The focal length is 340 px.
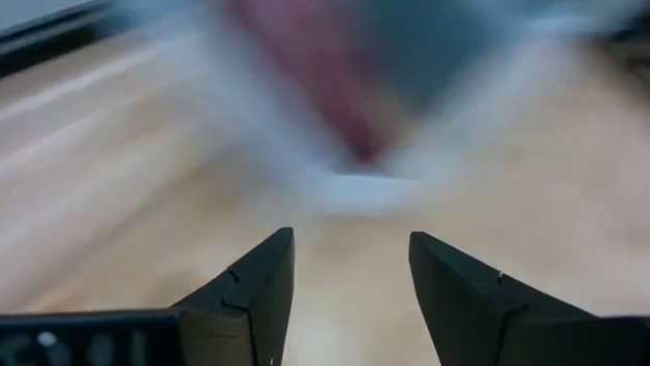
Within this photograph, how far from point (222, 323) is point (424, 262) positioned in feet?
0.204

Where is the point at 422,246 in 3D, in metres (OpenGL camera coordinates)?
(0.028, -0.018, -0.096)

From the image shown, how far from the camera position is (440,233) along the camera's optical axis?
34.8 centimetres

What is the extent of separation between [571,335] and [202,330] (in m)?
0.051

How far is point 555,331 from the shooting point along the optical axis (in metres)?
0.049

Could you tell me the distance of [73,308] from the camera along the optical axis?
22.6 centimetres

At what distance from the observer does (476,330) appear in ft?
0.227

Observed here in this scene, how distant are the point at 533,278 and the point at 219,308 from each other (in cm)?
35.9

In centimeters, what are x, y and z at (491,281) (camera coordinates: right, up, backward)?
(3.6, -2.1, -7.2)

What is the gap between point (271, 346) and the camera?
3.05 inches

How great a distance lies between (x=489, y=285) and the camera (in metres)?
0.070

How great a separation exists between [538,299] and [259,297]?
0.055 m

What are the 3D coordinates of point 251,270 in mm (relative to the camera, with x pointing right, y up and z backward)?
(-17, -20, -75)

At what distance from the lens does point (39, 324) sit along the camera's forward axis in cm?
3.5

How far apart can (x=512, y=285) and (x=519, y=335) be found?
0.050 feet

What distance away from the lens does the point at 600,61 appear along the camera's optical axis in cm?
50.5

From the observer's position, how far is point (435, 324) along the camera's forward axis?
8.8cm
